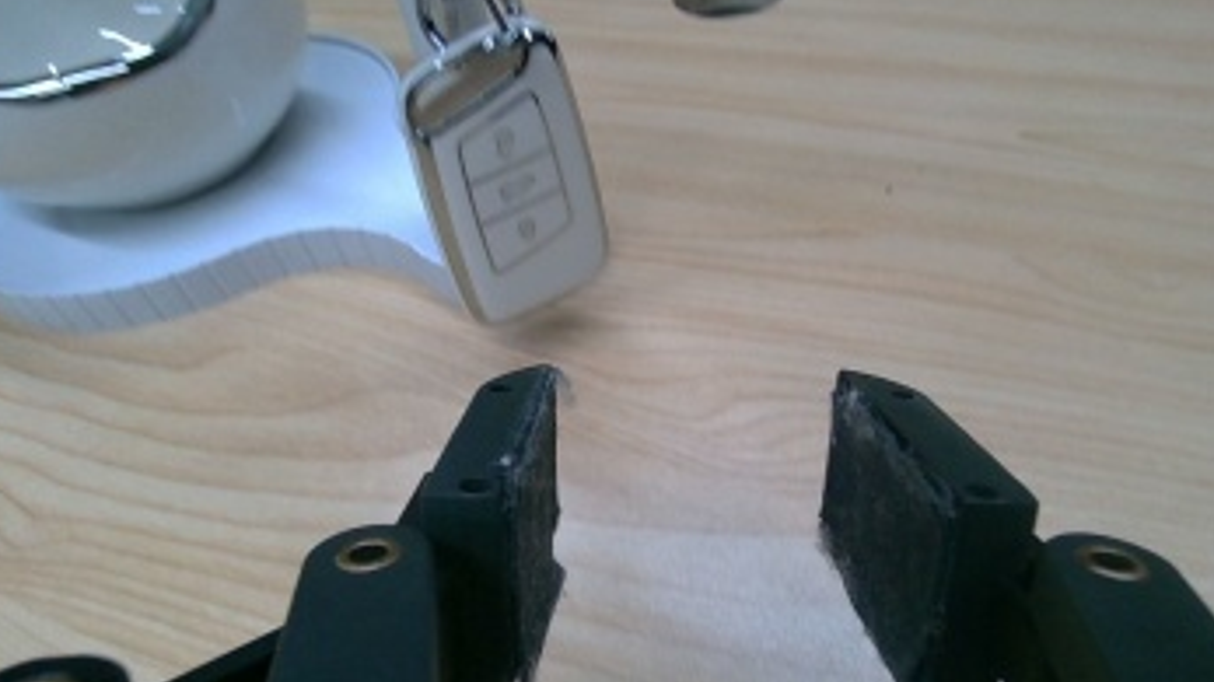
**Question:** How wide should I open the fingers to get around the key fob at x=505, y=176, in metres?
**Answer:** 0.037 metres

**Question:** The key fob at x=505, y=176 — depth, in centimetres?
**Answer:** 16.9 centimetres

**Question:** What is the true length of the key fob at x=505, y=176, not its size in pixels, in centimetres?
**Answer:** 6.1 centimetres

